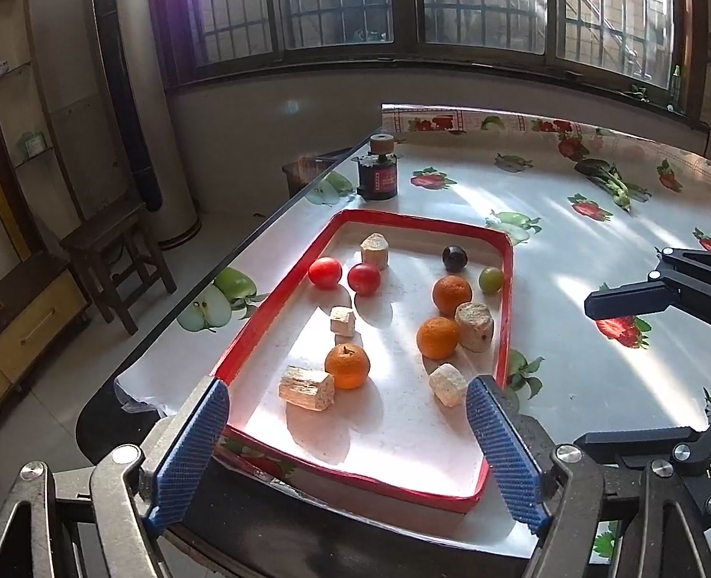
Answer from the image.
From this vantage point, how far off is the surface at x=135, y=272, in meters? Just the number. 1.701
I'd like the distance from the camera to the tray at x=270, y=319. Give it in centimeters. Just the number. 32.2
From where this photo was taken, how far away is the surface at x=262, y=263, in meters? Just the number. 0.394
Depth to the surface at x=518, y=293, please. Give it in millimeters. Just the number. 351
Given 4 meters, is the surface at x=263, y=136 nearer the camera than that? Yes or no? yes
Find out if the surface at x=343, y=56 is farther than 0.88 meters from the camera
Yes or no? yes
